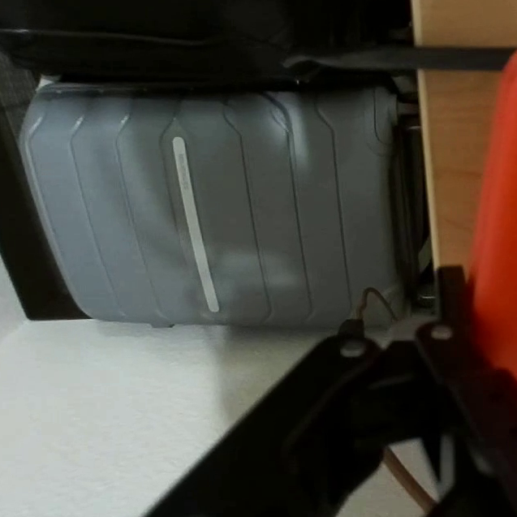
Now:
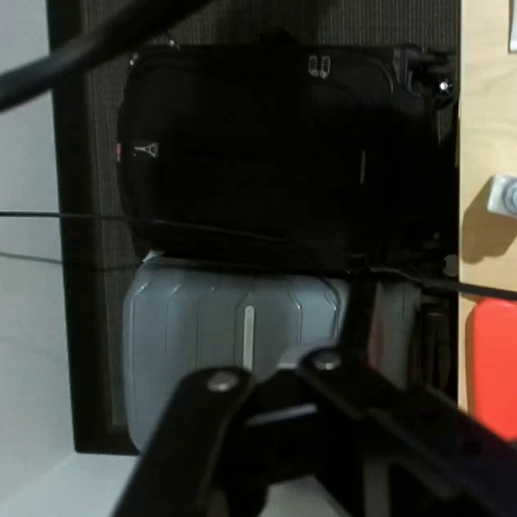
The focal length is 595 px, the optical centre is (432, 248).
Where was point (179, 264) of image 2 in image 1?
[81, 90]
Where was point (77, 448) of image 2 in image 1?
[28, 315]
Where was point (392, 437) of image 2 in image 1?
on the gripper
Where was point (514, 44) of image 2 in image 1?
out of view
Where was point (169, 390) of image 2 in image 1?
[103, 247]
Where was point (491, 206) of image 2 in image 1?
out of view
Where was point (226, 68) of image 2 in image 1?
out of view
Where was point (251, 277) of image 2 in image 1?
[173, 98]
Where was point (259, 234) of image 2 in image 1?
[165, 37]
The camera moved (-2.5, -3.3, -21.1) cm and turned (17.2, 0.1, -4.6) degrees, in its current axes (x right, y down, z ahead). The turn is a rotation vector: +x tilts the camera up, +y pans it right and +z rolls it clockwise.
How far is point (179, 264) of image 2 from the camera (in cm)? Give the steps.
Same point in image 1: (81, 90)
Lens distortion: small
Without the rotation = (81, 90) rotated by (-17.2, -0.1, 4.6) degrees = (100, 246)
Shift in x = 100 - 179 = -79 px
Pixels from centre = 100 - 432 = -332 px
Depth = (focal length × move right - pixels from centre × move ahead) / shift = (595 × (-2.5) - (-332) × (-21.1)) / (-79) = (-1487.5 - 7005.2) / (-79) = -8492.7 / (-79) = 107.5 cm
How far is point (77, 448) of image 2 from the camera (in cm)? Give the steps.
Same point in image 1: (28, 315)
Lens distortion: small
Without the rotation = (28, 315) rotated by (-17.2, -0.1, 4.6) degrees = (-16, 471)
Shift in x = -16 - 77 = -93 px
Pixels from centre = -16 - 432 = -448 px
Depth = (focal length × move right - pixels from centre × move ahead) / shift = (595 × (-2.5) - (-448) × (-21.1)) / (-93) = (-1487.5 - 9452.8) / (-93) = -10940.3 / (-93) = 117.6 cm
